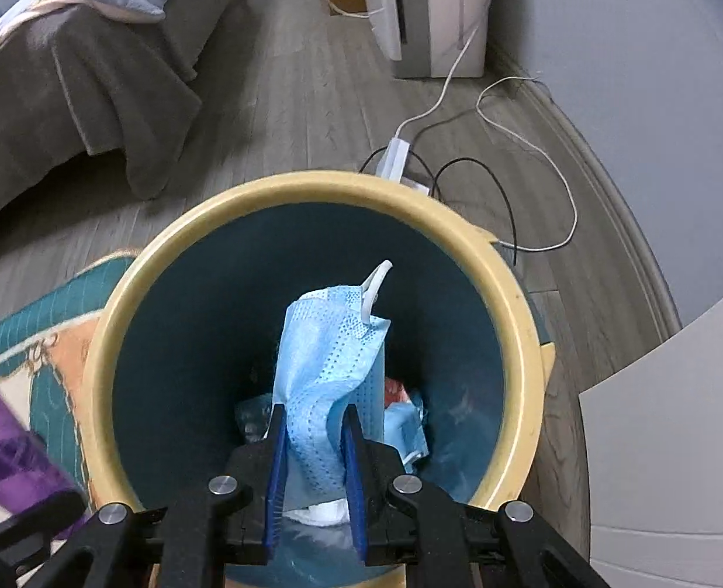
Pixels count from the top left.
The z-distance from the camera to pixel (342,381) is 11.9cm.
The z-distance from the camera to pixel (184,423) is 23.7cm.
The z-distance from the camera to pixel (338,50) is 87.9cm.
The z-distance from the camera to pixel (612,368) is 40.4cm.
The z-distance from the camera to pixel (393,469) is 8.5cm.
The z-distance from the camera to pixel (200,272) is 23.4cm.
